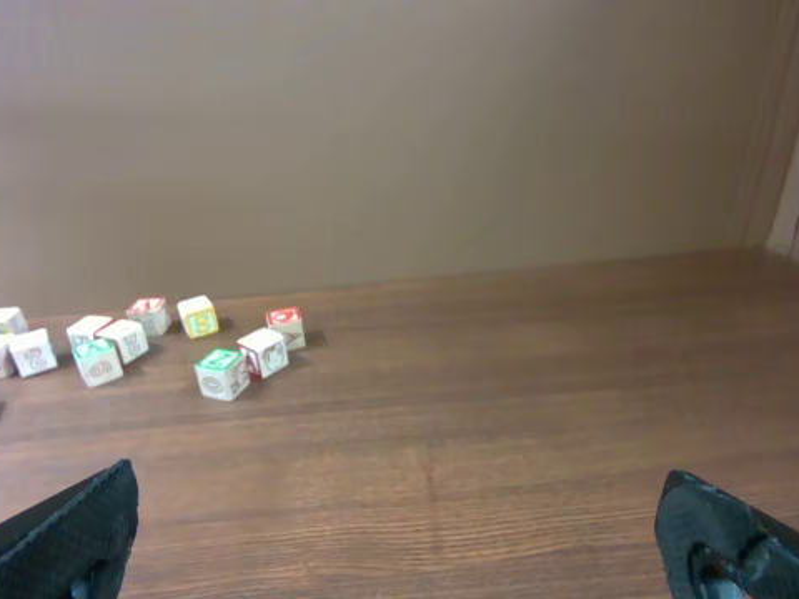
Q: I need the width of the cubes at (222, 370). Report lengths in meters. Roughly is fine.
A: about 0.04 m
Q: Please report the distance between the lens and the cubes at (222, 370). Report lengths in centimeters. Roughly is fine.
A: about 43 cm
